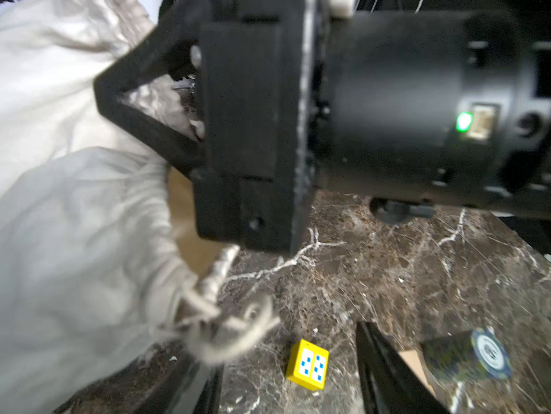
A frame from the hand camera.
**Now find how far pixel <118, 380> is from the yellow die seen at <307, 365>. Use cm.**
15.9 centimeters.

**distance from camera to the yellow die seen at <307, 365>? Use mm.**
213 millimeters.

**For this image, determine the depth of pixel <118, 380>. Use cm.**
20.5 centimeters.

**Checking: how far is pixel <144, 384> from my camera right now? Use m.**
0.206 meters.

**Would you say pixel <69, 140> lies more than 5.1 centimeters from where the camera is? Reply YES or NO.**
YES.

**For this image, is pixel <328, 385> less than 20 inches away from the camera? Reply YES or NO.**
YES.

